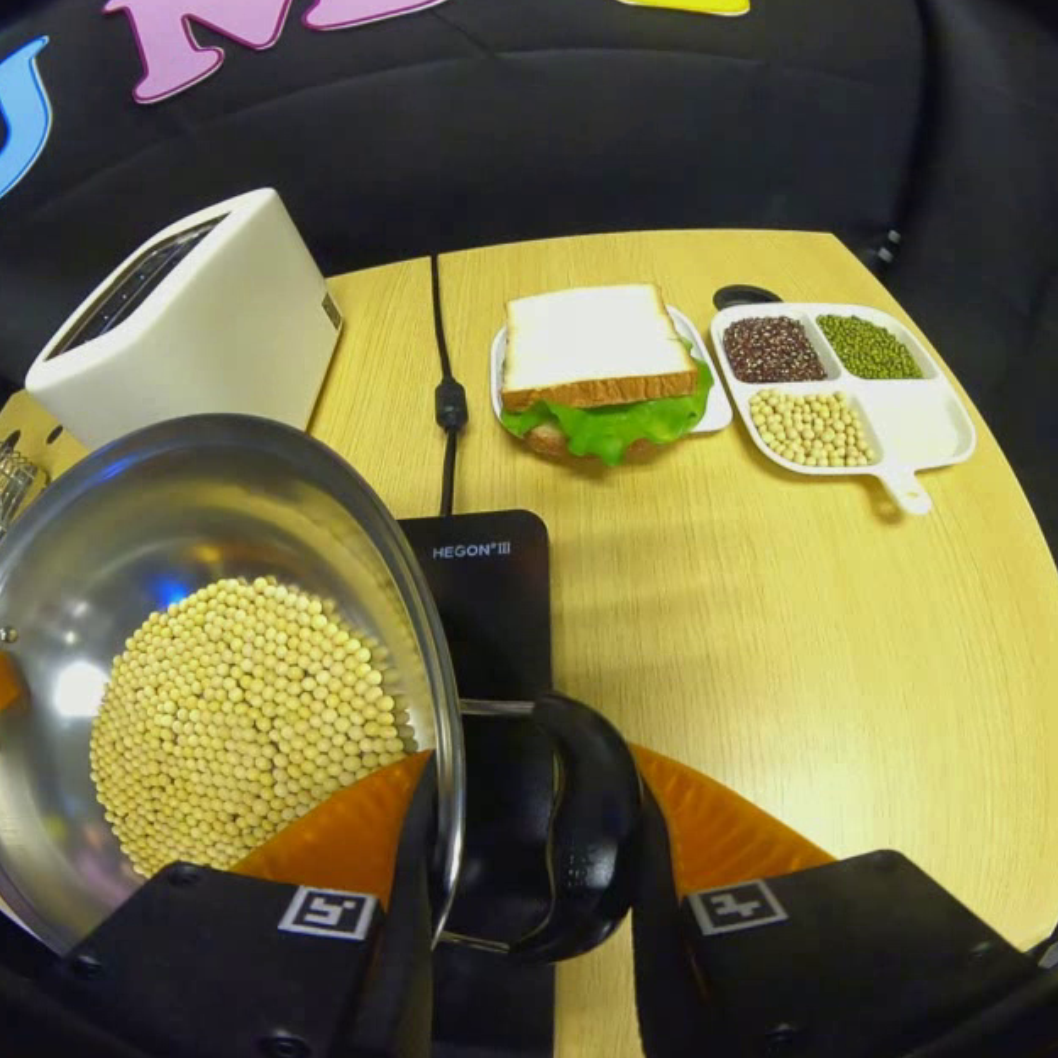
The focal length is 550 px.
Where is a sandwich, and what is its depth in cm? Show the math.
Position in the image: (600, 373)
Edges: (501, 374), (710, 374)
Span in the image = 710 - 501 = 209 px
Actual span ≈ 10.8 cm
Distance = focal length * actual span / span in the image = 550 * 10.8 / 209 = 28.4 cm
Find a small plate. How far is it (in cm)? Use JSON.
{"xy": [713, 424], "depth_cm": 27.2}
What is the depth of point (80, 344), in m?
0.217
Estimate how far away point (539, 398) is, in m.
0.271
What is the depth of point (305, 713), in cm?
17.1
